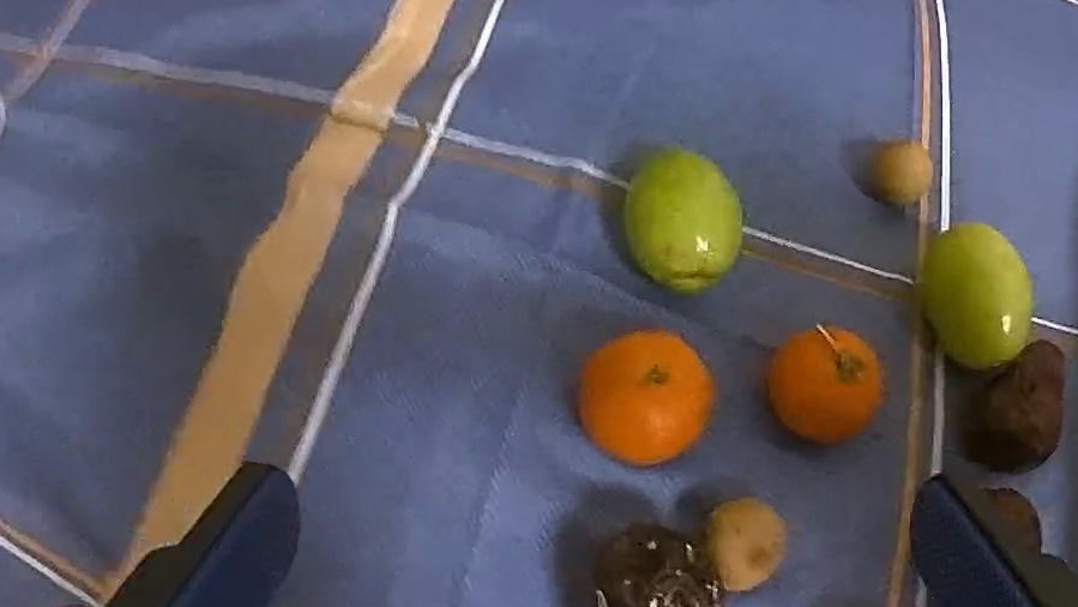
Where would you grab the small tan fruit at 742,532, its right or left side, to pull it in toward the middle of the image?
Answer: Left.
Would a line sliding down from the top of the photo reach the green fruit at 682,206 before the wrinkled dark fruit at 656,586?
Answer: Yes.
